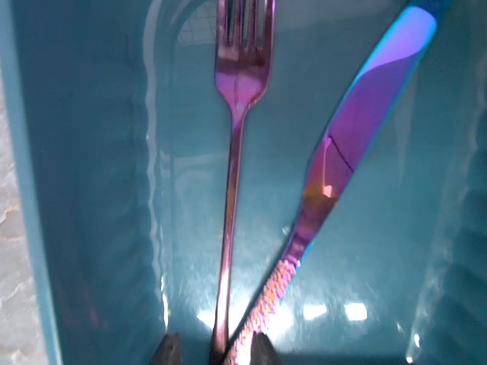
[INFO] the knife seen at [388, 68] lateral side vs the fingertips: right
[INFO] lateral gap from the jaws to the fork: right by 1.3 cm
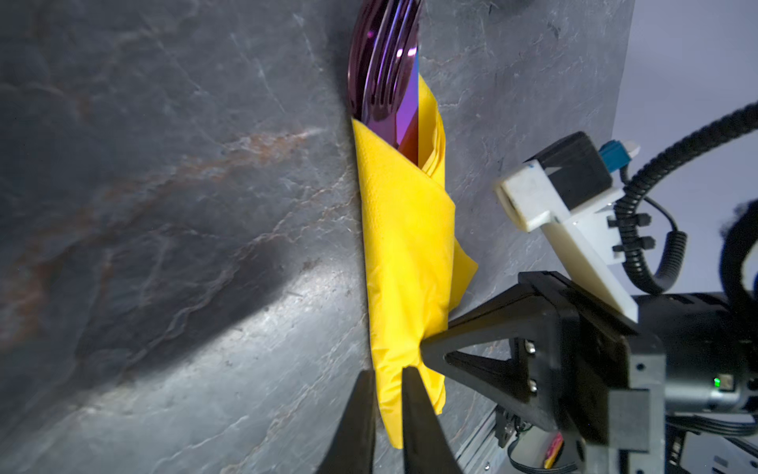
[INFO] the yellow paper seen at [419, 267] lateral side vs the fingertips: right
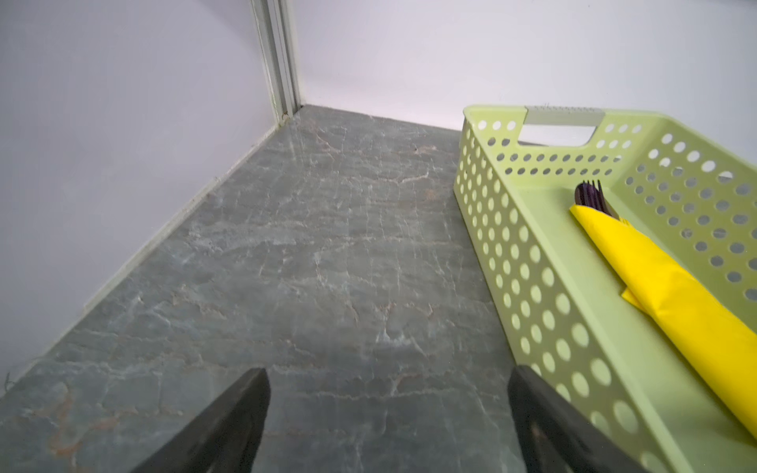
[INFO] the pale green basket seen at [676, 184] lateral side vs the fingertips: right
